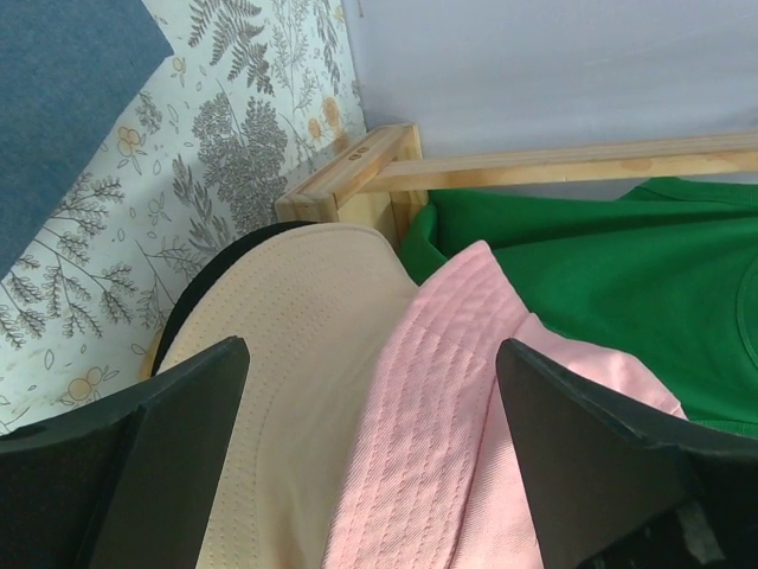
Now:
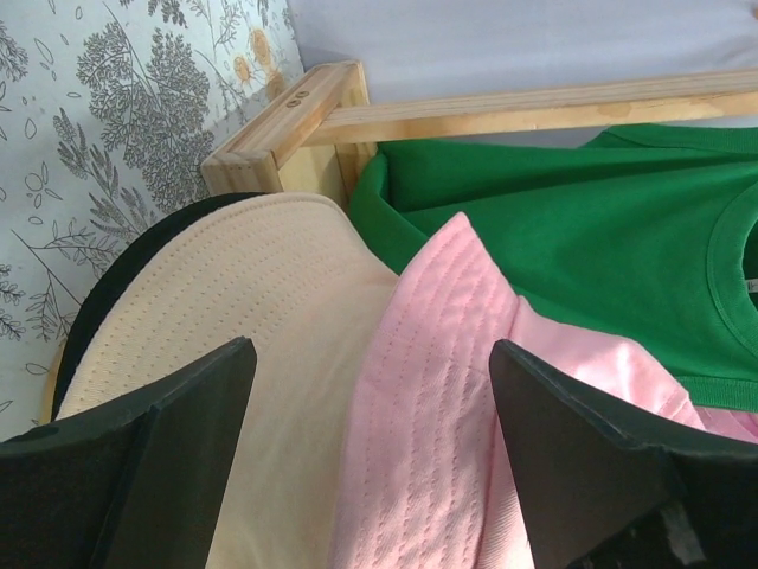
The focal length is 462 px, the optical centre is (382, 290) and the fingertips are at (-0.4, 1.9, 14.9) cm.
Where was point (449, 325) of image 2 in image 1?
[460, 321]
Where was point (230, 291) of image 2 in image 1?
[287, 295]
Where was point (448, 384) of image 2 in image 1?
[454, 363]
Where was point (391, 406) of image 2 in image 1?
[406, 373]
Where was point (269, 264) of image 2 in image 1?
[323, 275]
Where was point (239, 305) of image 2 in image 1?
[294, 306]
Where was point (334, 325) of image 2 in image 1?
[372, 323]
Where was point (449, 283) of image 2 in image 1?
[465, 292]
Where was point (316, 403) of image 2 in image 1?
[352, 378]
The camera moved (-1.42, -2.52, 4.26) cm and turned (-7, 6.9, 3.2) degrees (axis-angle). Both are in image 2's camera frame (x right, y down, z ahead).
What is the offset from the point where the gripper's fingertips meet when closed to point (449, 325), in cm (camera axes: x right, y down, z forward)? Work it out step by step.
In image 1: (460, 321)
Lens distortion: small
Without the rotation = (460, 321) rotated by (7, -6.9, -3.2) degrees = (404, 262)
Disparity in y = 262 - 325 = -63 px
Pixels from centre = 262 - 290 = -28 px
Depth = (focal length * move down - pixels from centre * move ahead) / disparity = (462 * (-2.52) - (-28) * 4.26) / (-63) = (-1164.24 - (-119.28)) / (-63) = -1044.96 / (-63) = 16.6 cm
Right of the camera = (x - centre x) * depth / focal length = (449 - 382) * 16.6 / 462 = 2.4 cm
Down from the camera = (y - centre y) * depth / focal length = (325 - 290) * 16.6 / 462 = 1.3 cm
From the fingertips = (right, down, depth) - fingertips = (2.4, 1.3, 16.6) - (-0.4, 1.9, 14.9) = (2.8, -0.6, 1.7) cm
Would the fingertips close on that exact spot? maybe
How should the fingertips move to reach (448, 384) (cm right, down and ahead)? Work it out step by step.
In image 1: (454, 363)
Lens distortion: small
Without the rotation = (454, 363) rotated by (7, -6.9, -3.2) degrees = (400, 303)
Disparity in y = 303 - 384 = -81 px
Pixels from centre = 303 - 290 = 13 px
Depth = (focal length * move down - pixels from centre * move ahead) / disparity = (462 * (-2.52) - 13 * 4.26) / (-81) = (-1164.24 - 55.38) / (-81) = -1219.62 / (-81) = 15.1 cm
Right of the camera = (x - centre x) * depth / focal length = (448 - 382) * 15.1 / 462 = 2.2 cm
Down from the camera = (y - centre y) * depth / focal length = (384 - 290) * 15.1 / 462 = 3.1 cm
From the fingertips = (right, down, depth) - fingertips = (2.2, 3.1, 15.1) - (-0.4, 1.9, 14.9) = (2.6, 1.2, 0.2) cm
Would the fingertips close on that exact spot? maybe
